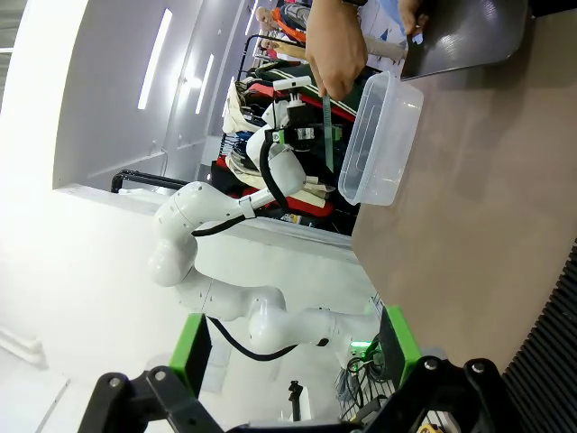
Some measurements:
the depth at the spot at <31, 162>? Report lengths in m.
It's roughly 1.763 meters from the lens.
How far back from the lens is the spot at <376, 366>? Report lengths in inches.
32.5 inches or so.
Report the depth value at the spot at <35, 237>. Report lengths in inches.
76.2 inches from the camera.
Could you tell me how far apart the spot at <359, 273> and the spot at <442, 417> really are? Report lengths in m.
Estimated: 1.491 meters.
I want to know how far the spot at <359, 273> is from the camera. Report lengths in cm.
201.9 centimeters, roughly.
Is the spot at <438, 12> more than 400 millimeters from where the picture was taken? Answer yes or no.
Yes
